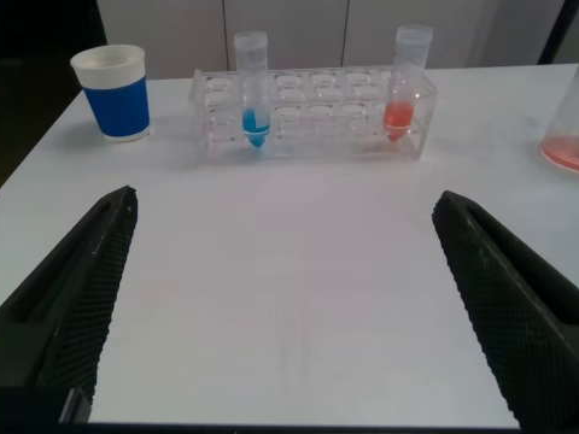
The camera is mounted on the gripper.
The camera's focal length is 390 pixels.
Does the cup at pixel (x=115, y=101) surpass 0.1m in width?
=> no
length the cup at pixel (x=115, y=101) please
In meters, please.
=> 0.107m
